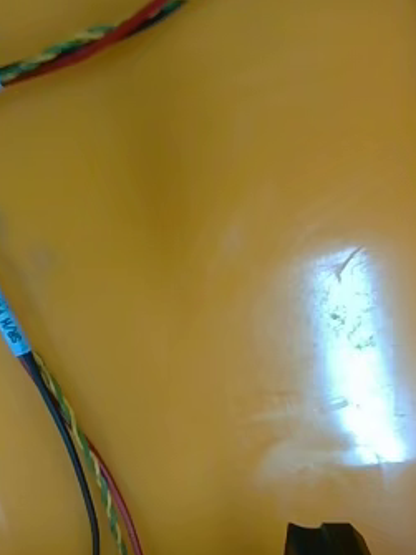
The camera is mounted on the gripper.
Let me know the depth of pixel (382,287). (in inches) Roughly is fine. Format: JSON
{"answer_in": 6}
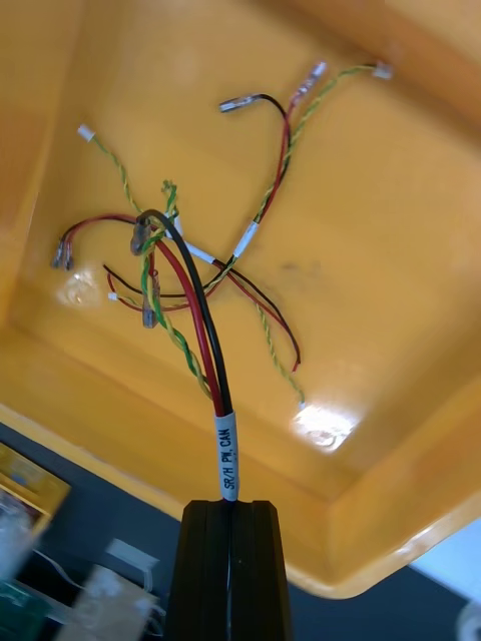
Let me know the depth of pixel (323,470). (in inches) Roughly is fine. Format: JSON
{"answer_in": 12}
